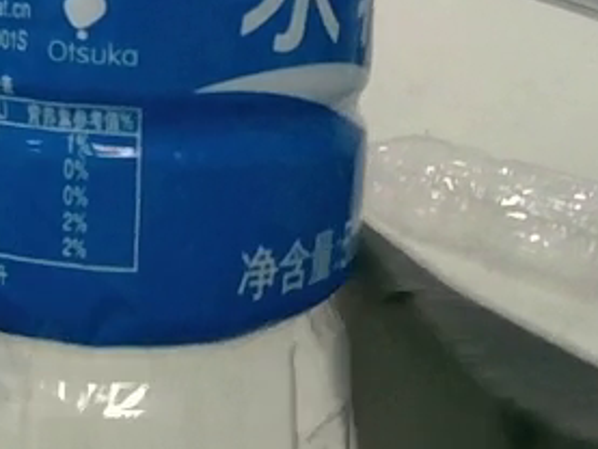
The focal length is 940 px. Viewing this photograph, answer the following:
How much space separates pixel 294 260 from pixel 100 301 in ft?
0.068

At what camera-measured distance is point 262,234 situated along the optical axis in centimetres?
9.4

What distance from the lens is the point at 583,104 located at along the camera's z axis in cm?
76.6

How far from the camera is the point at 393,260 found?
12.6 centimetres

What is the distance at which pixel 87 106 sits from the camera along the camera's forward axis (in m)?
0.088

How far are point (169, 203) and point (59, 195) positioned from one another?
11 millimetres

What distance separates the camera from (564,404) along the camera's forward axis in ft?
0.267

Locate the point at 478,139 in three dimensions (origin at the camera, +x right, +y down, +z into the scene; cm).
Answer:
(13.4, -6.7, 73.6)

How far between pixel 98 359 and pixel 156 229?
0.059ft

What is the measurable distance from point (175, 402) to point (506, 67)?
0.733 metres

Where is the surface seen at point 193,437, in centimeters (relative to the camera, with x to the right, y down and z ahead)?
(-1.2, 2.4, 10.7)

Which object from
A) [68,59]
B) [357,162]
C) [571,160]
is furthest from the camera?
[571,160]

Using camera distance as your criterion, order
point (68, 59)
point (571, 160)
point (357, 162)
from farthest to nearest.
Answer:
point (571, 160) → point (357, 162) → point (68, 59)

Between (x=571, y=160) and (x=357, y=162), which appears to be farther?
(x=571, y=160)

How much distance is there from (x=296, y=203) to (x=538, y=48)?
76.4 centimetres

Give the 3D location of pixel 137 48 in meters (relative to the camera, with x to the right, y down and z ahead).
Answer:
(-0.015, -0.016, 0.085)

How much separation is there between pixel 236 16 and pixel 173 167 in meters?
0.016

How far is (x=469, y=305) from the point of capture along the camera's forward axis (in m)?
0.107

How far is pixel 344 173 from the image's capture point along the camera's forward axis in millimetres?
105

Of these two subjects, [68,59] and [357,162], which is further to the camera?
[357,162]

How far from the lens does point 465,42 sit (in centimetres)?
82.5

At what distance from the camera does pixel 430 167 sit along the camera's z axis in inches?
27.86
